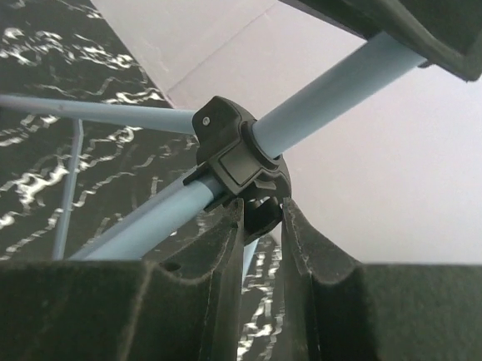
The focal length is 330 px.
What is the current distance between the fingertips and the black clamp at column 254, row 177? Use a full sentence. The black clamp at column 254, row 177 is located 0.017 metres from the end effector's fingertips.
